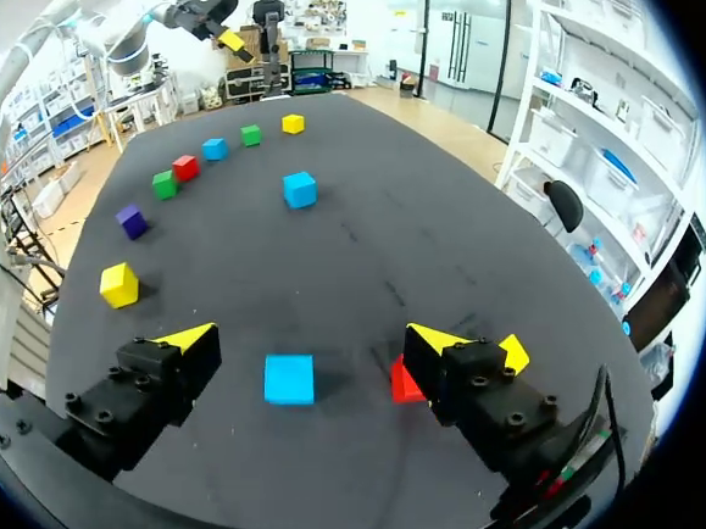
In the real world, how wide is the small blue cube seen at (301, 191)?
3.7 cm
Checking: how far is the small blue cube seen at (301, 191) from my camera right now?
29.7 cm
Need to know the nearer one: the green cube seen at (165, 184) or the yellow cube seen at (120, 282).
The yellow cube
